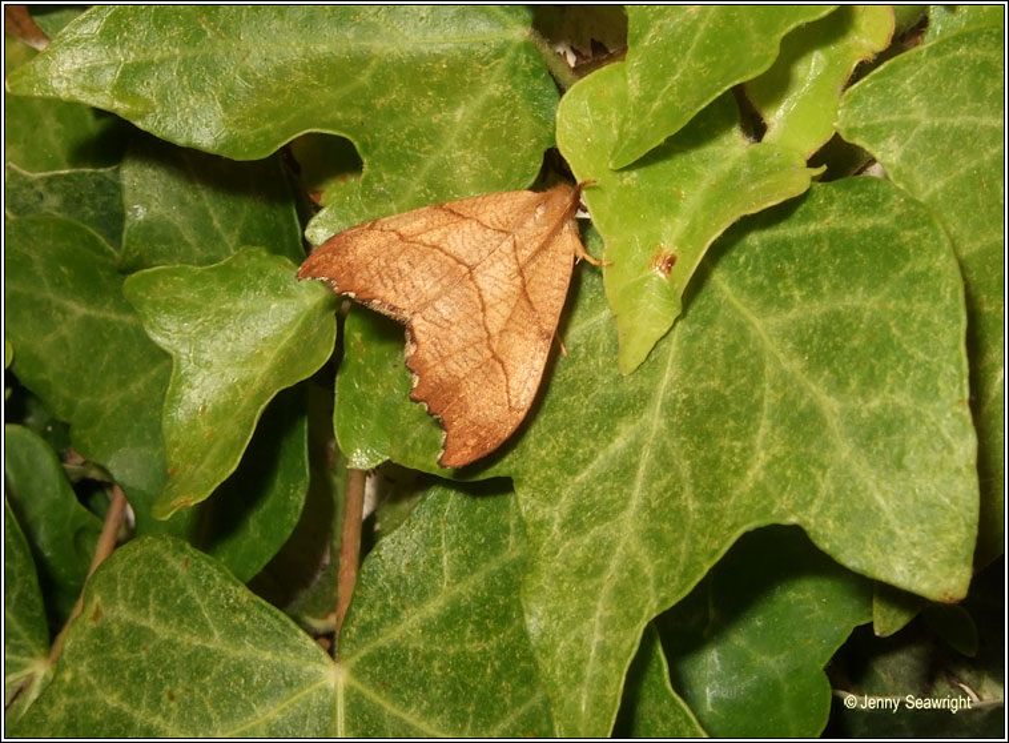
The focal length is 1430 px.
For the ivy leaf at (87, 352) versus the green ivy leaf at (751, 434), the deeper object is the ivy leaf.
To fit around the green ivy leaf at (751, 434), the fingers should spread 3.0 centimetres.
From the lens, the ivy stem at (349, 546) is about 9.5 centimetres away.
